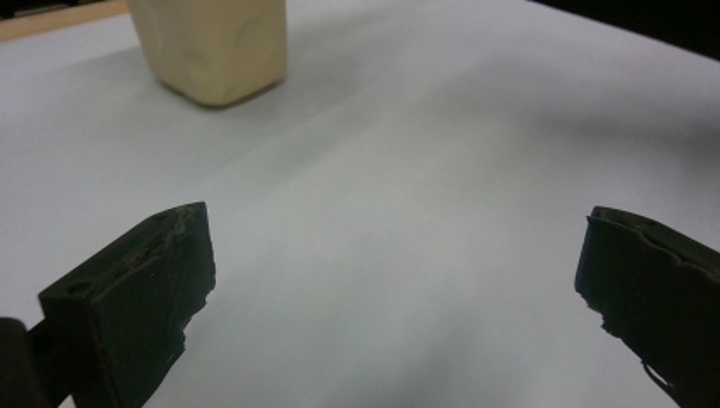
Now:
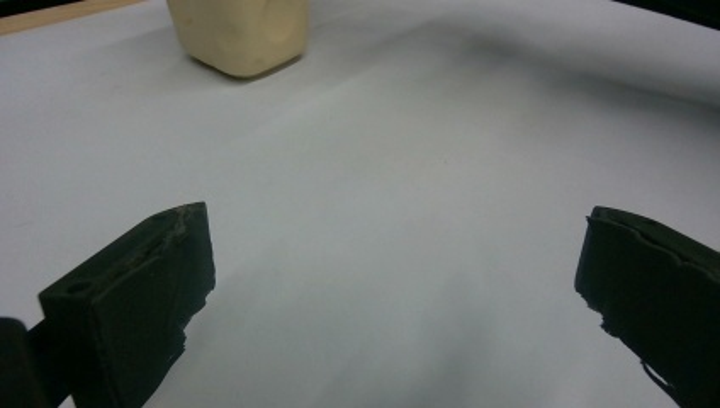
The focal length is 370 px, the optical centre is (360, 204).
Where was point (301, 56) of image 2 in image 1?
[279, 83]
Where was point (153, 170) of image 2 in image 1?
[111, 215]
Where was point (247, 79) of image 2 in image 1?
[221, 106]
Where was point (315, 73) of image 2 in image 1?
[294, 100]
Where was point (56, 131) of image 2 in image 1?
[4, 168]
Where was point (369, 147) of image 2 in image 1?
[350, 185]
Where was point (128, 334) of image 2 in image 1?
on the gripper
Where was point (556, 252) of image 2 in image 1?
[547, 309]
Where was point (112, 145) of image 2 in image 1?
[68, 185]
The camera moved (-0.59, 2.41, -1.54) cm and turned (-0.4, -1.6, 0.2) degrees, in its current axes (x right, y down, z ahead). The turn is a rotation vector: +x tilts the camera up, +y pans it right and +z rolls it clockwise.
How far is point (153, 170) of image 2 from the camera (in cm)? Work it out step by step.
Match in image 1: (111, 215)
Lens distortion: small
Corrected for the turn = (111, 215) rotated by (0.4, 1.6, -0.2) degrees = (126, 213)
Disparity in y = 213 - 170 = 43 px
Pixels from centre = 213 - 204 = 9 px
Depth = (focal length × move down - pixels from centre × move ahead) / disparity = (370 × 2.41 - 9 × (-1.54)) / 43 = (891.7 - (-13.86)) / 43 = 905.56 / 43 = 21.1 cm
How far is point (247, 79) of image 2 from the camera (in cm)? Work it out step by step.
Match in image 1: (221, 106)
Lens distortion: small
Corrected for the turn = (221, 106) rotated by (0.4, 1.6, -0.2) degrees = (232, 105)
Disparity in y = 105 - 79 = 26 px
Pixels from centre = 105 - 204 = -99 px
Depth = (focal length × move down - pixels from centre × move ahead) / disparity = (370 × 2.41 - (-99) × (-1.54)) / 26 = (891.7 - 152.46) / 26 = 739.24 / 26 = 28.4 cm
